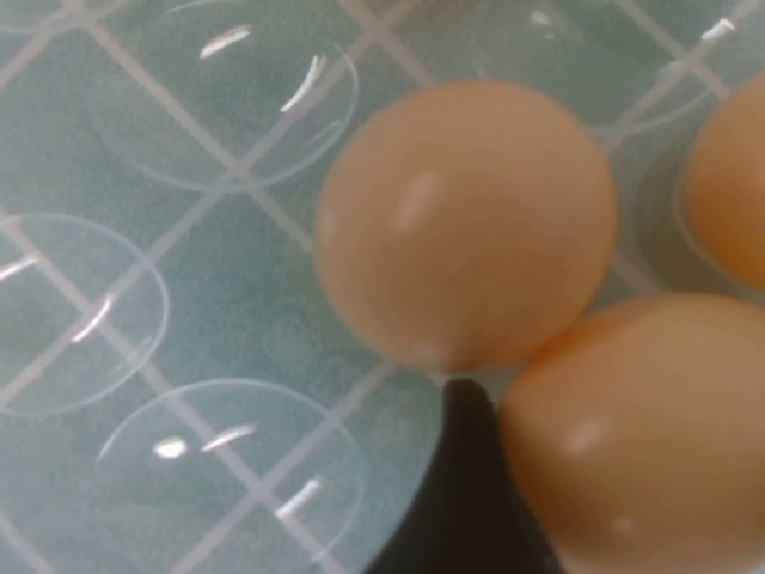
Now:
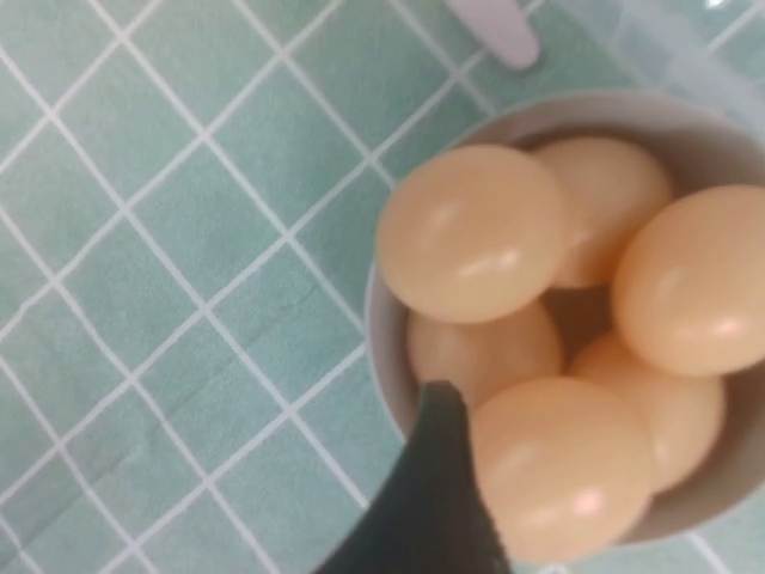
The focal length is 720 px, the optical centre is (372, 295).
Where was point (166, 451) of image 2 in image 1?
out of view
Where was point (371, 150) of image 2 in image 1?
out of view
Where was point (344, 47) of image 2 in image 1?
out of view
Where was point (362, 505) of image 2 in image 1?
out of view
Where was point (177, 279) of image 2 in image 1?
out of view
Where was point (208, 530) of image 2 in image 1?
out of view
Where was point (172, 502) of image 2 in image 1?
out of view
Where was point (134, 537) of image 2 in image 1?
out of view
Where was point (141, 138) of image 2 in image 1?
out of view
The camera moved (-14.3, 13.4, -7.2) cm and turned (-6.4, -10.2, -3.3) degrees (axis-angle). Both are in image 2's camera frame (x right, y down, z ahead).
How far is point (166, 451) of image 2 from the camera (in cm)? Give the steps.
Same point in image 1: out of view, so can't triangulate
Depth by eye ≈ 26.7 cm
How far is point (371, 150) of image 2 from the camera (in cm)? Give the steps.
Same point in image 1: out of view, so can't triangulate
Depth by eye ≈ 24.6 cm
